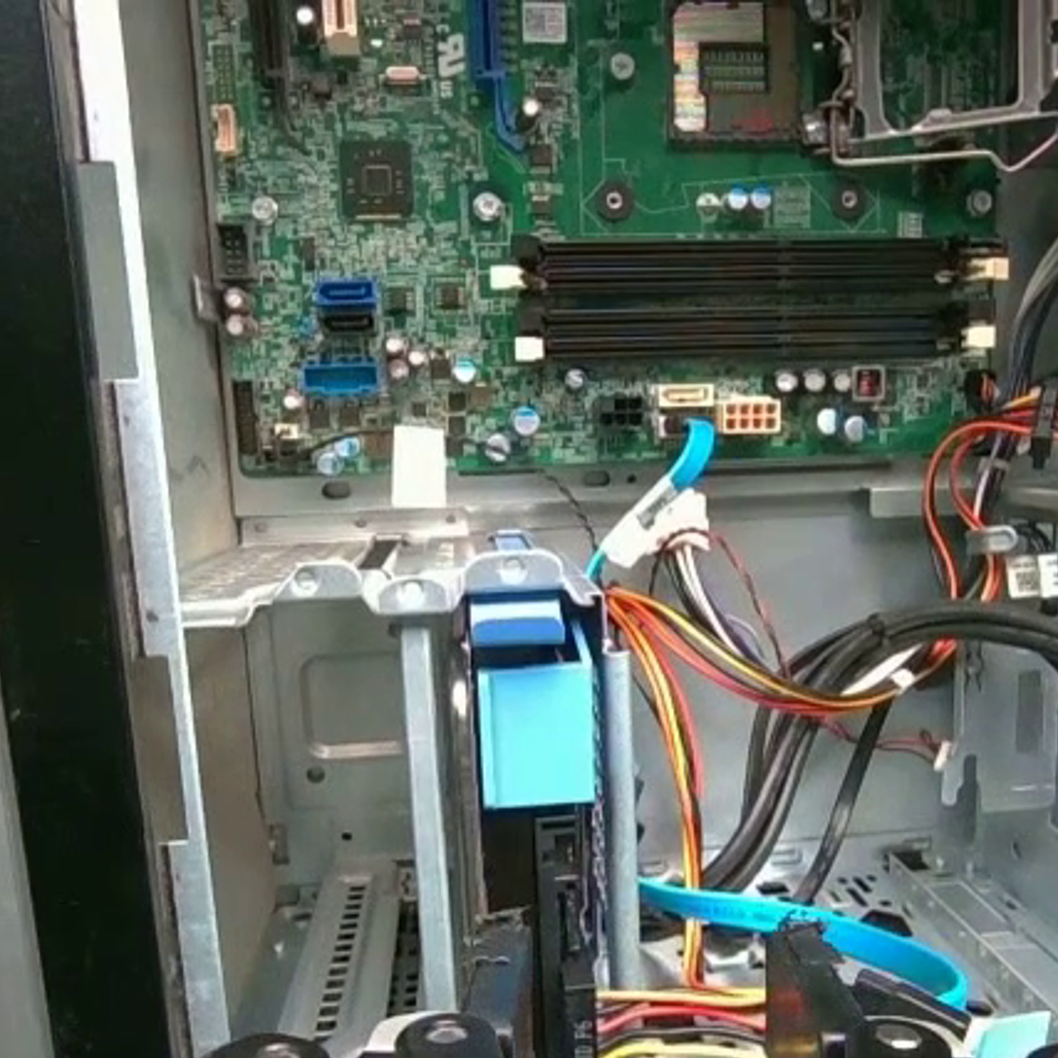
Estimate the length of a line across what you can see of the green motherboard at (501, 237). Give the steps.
Real size ~ 24.4 cm
Opposite edges: (219, 237), (989, 237)
Size in pixels = 989 - 219 = 770 px
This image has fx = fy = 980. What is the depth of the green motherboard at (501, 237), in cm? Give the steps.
Distance from the camera = focal length * real size / size in pixels = 980 * 24.4 / 770 = 31.1 cm
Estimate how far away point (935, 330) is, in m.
0.321
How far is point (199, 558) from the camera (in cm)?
26.7
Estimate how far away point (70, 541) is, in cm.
15.2
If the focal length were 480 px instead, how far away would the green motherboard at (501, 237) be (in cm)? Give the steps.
Distance from the camera = focal length * real size / size in pixels = 480 * 24.4 / 770 = 15.2 cm
